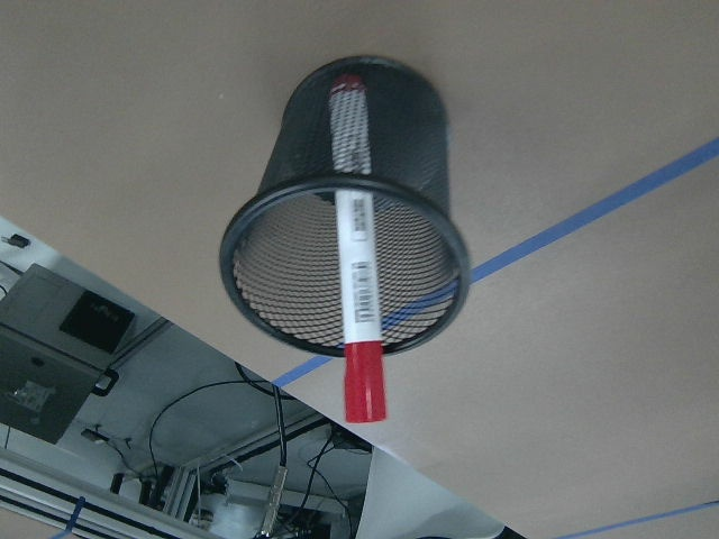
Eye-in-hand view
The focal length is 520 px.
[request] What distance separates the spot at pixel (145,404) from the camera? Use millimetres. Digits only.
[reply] 1901
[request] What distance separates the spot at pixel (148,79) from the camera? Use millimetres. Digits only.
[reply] 255
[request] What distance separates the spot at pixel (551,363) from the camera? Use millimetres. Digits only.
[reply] 382
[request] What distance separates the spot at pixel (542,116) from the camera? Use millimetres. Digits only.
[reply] 252
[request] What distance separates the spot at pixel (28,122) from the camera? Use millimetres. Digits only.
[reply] 276
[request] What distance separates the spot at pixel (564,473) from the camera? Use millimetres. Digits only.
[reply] 496
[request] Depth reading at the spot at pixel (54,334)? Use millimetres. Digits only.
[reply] 1348
